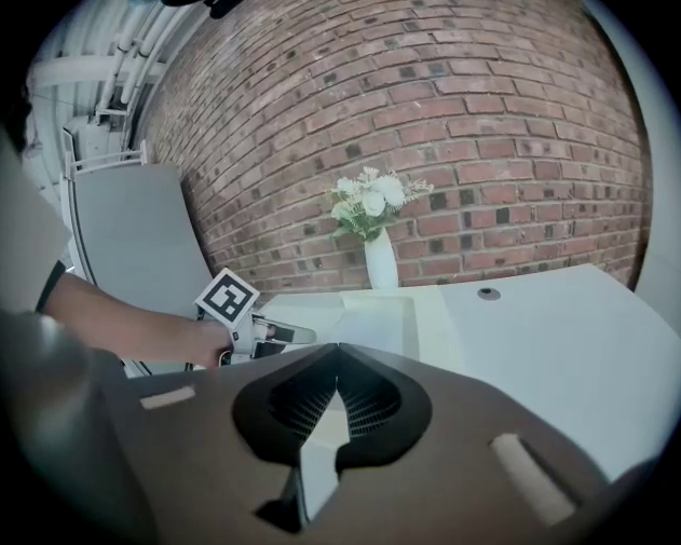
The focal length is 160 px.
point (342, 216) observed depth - 33.0 centimeters
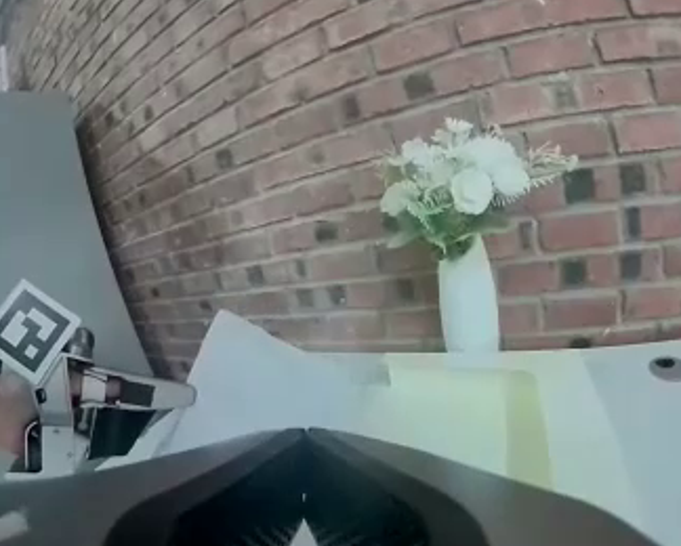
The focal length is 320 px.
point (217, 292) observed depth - 66.2 centimeters
